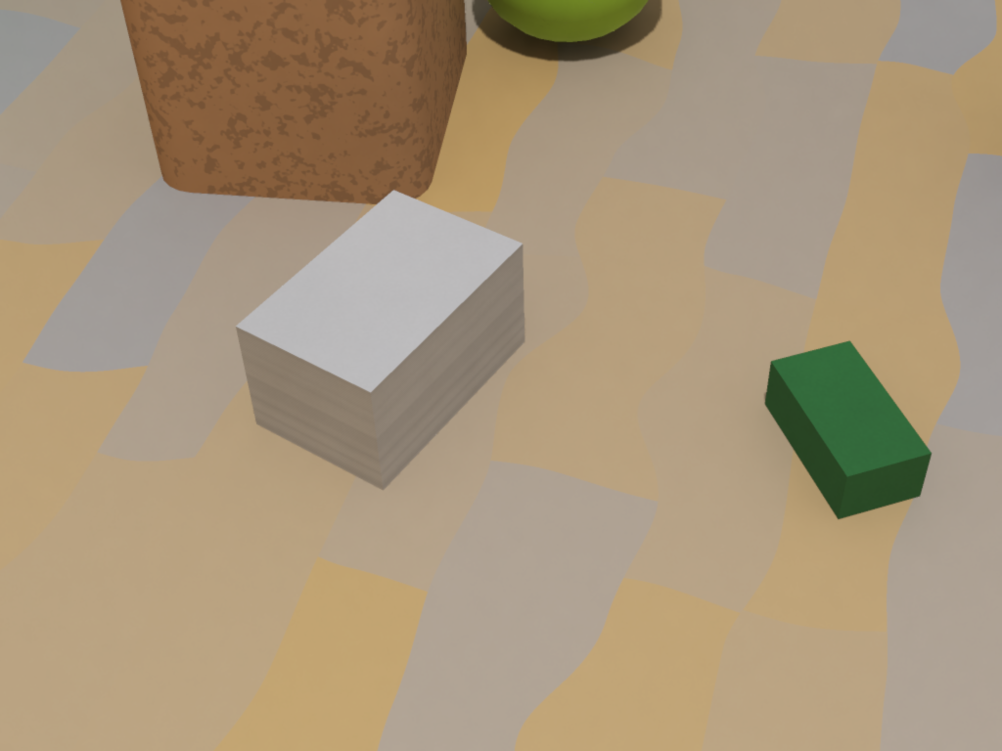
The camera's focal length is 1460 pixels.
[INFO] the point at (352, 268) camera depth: 34.4 cm.
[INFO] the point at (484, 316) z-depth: 34.7 cm.
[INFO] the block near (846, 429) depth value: 32.8 cm.
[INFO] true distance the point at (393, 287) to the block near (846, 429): 10.8 cm.
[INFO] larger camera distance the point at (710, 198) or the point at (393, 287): The point at (710, 198).
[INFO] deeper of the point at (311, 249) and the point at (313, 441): The point at (311, 249).
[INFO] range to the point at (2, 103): 45.4 cm.
